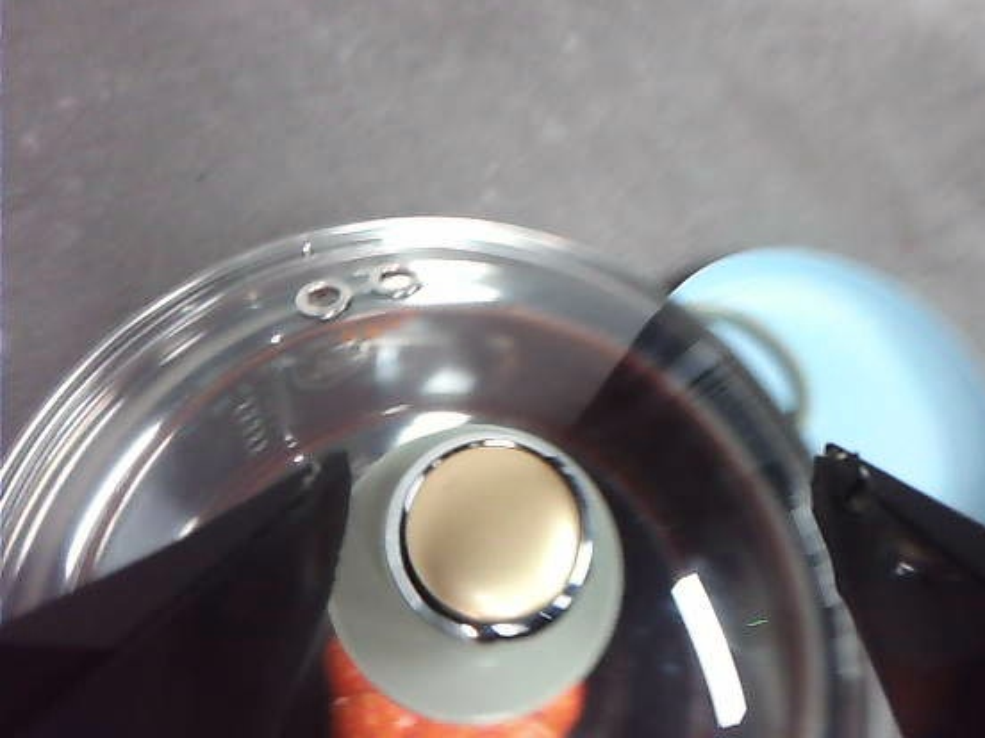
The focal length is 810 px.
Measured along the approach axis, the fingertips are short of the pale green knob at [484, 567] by 3 cm.
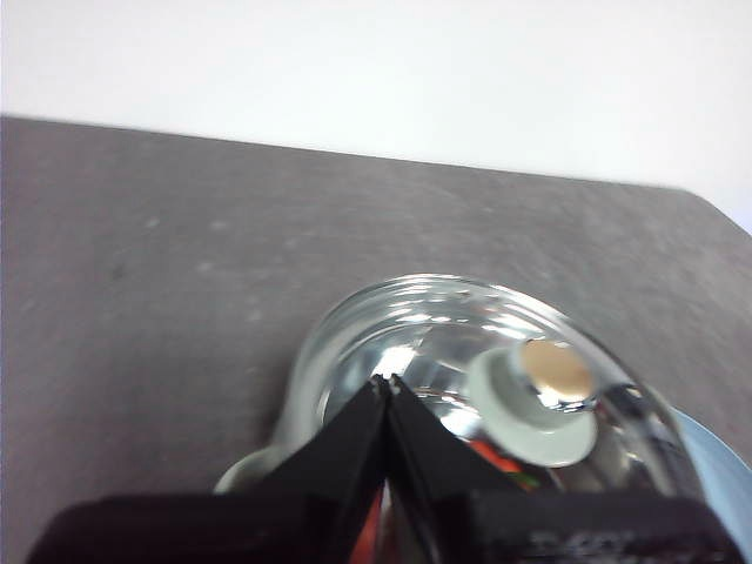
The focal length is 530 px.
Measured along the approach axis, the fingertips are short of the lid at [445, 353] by 23 cm.
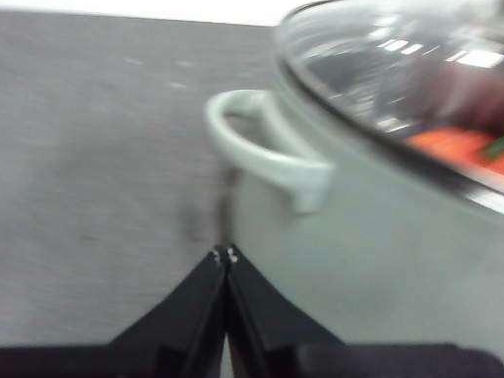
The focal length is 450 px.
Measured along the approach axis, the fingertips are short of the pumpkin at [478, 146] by 18 cm.
